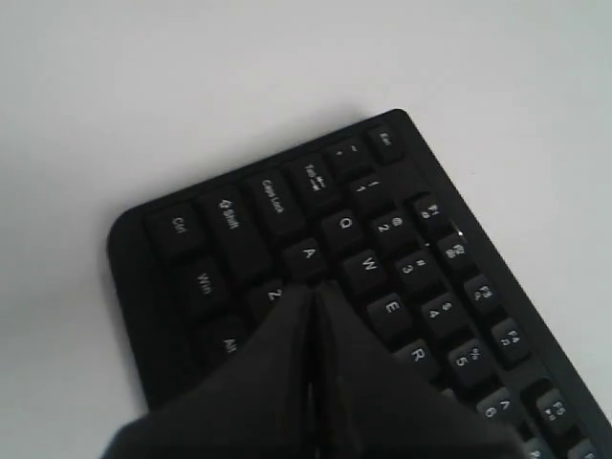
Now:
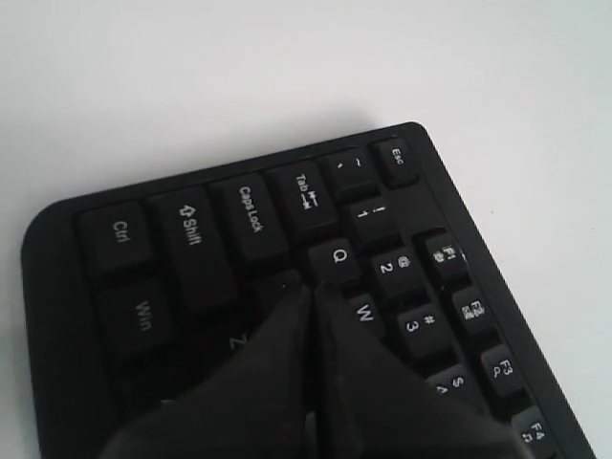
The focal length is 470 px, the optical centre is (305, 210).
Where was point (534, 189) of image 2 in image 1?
[510, 149]
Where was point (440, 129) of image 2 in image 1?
[423, 109]
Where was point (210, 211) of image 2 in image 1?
[242, 202]
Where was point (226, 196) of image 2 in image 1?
[253, 189]
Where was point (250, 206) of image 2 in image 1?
[271, 194]
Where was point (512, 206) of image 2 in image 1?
[491, 165]
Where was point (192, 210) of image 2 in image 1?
[229, 203]
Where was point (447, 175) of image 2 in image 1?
[427, 148]
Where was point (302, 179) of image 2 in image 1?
[310, 168]
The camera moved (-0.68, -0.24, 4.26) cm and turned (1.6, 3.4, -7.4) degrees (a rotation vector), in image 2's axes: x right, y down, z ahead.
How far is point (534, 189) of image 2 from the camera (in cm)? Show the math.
In image 1: (510, 149)
Lens distortion: small
With the camera's turn undone = (510, 149) rotated by (-1.6, -3.4, 7.4) degrees = (482, 188)
Parallax in x = 482 - 534 = -52 px
Pixels from centre = 482 - 305 = 177 px
Depth = (focal length * move right - pixels from centre * move ahead) / parallax = (470 * (-0.68) - 177 * 4.26) / (-52) = (-319.6 - 754.02) / (-52) = -1073.62 / (-52) = 20.6 cm
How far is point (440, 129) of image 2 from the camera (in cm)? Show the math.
In image 1: (423, 109)
Lens distortion: small
With the camera's turn undone = (423, 109) rotated by (-1.6, -3.4, 7.4) degrees = (404, 138)
Parallax in x = 404 - 440 = -36 px
Pixels from centre = 404 - 305 = 99 px
Depth = (focal length * move right - pixels from centre * move ahead) / parallax = (470 * (-0.68) - 99 * 4.26) / (-36) = (-319.6 - 421.74) / (-36) = -741.34 / (-36) = 20.6 cm
